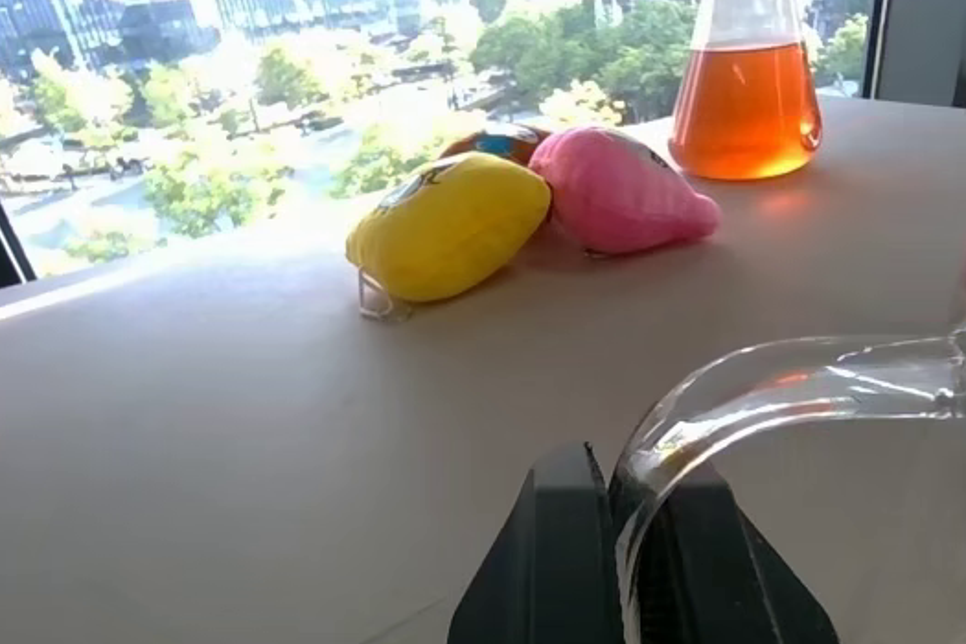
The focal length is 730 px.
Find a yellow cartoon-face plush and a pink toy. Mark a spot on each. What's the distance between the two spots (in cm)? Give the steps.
Yellow cartoon-face plush: at (444, 230), depth ≈ 33.4 cm
Pink toy: at (619, 199), depth ≈ 36.4 cm
Difference across the image ≈ 8.7 cm
Depth difference = 36.4 - 33.4 = 3.0 cm
Distance = √(difference across the image² + depth difference²) = √(8.7² + 3.0²) = 9.2 cm
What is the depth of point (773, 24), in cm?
44.8
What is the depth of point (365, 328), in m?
0.337
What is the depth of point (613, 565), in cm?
7.0
